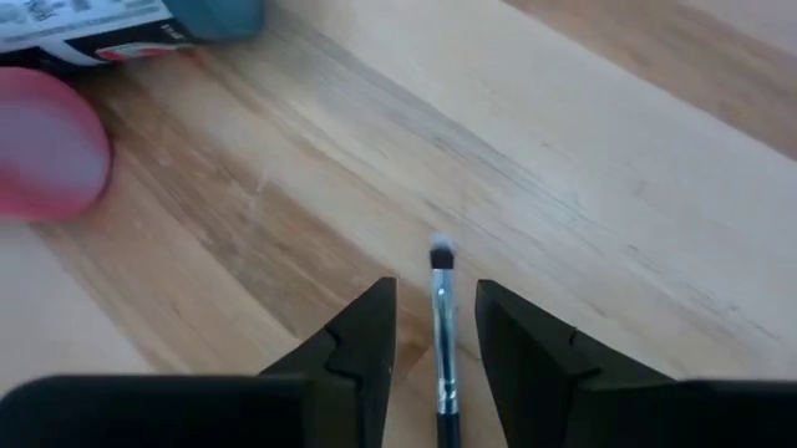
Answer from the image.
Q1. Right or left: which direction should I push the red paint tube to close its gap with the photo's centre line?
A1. right

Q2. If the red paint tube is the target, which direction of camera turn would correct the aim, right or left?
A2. left

